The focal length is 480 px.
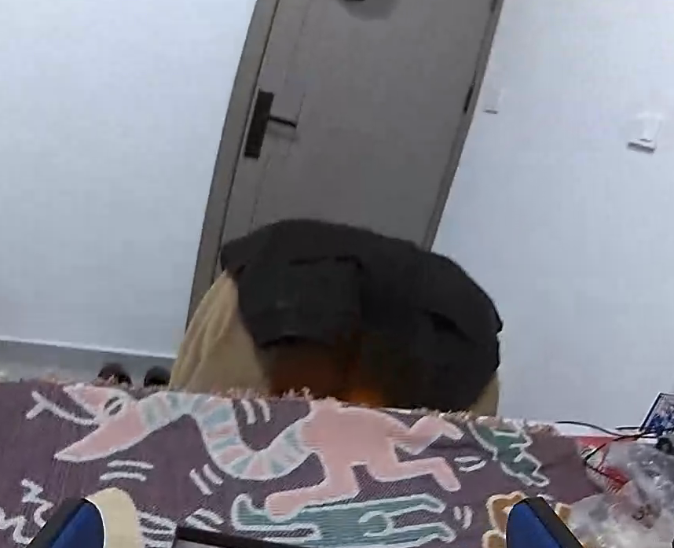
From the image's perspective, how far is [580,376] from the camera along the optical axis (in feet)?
3.718

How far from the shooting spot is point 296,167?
1.676 meters

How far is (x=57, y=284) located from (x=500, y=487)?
5.243ft

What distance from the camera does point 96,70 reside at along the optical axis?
1.347m

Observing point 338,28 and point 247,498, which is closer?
point 247,498

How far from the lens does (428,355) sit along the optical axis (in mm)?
739

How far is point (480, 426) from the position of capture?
0.603m

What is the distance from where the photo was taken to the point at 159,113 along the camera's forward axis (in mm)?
1469

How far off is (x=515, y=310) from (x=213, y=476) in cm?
121.9

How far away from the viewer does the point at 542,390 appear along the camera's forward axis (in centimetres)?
125.5

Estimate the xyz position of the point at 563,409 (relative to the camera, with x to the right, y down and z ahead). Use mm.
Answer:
(614, 337, 1161)

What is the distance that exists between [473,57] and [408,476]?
1.687 metres

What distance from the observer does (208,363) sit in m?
0.666

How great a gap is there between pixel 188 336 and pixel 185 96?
1025 mm

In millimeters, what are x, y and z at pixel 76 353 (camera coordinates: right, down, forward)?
(-993, 274, 1640)

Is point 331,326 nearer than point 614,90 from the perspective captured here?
Yes

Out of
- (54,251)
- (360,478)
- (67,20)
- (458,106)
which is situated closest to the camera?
(360,478)

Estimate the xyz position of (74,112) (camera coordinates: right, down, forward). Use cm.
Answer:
(-83.9, -56.7, 136.8)

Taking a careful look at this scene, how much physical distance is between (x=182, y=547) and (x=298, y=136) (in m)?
1.511

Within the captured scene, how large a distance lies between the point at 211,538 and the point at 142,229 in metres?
1.467

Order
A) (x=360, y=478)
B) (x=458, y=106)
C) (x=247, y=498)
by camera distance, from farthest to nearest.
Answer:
(x=458, y=106) > (x=360, y=478) > (x=247, y=498)

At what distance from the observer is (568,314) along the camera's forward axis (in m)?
1.218
